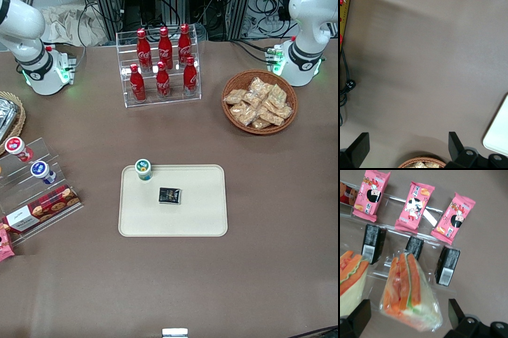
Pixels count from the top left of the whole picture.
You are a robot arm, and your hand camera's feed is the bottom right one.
1. What's the hand-relative offset to the sandwich at (409, 293)?
Left: 0.1 centimetres, up: 1.0 centimetres, back: 0.1 centimetres
